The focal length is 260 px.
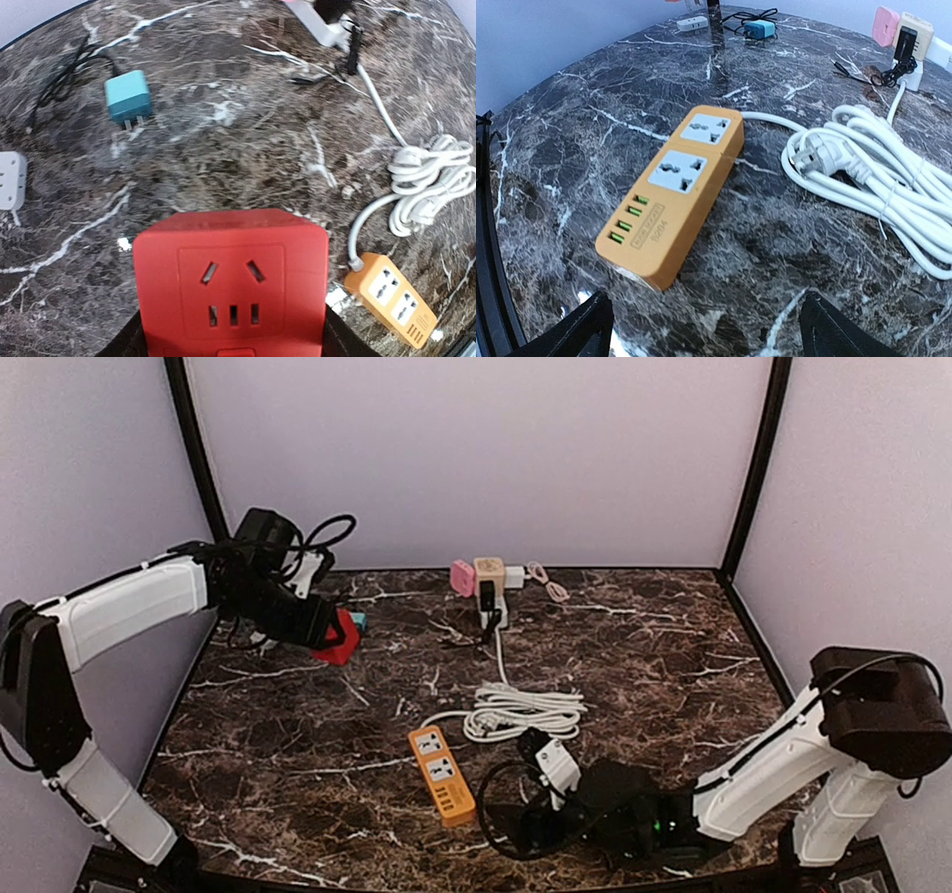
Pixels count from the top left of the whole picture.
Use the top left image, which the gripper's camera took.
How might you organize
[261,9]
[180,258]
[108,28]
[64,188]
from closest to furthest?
1. [180,258]
2. [64,188]
3. [108,28]
4. [261,9]

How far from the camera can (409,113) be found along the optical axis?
30.1 cm

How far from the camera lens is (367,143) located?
0.280 m

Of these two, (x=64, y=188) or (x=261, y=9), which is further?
(x=261, y=9)

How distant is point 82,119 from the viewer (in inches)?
9.35

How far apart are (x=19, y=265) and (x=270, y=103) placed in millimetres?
339

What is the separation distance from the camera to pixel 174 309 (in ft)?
0.225

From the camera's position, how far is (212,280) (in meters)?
0.070

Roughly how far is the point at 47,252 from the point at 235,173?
0.721 ft

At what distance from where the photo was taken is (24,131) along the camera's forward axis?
0.735ft

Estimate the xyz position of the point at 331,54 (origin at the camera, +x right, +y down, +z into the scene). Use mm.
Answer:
(123, -163, 294)

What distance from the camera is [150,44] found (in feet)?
0.858

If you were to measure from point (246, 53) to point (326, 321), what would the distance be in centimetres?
28.1

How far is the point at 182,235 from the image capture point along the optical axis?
0.229ft

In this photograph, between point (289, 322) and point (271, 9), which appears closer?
point (289, 322)

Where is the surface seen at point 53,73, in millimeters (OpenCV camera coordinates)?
(-225, -129, 239)

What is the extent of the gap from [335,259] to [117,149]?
0.255 m

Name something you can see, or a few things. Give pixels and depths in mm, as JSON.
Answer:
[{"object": "marble tabletop", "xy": [245, 149], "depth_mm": 257}, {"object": "teal charger", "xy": [127, 98], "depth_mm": 220}, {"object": "orange power strip", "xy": [390, 297], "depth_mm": 222}, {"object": "red plug", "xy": [231, 278], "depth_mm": 70}]
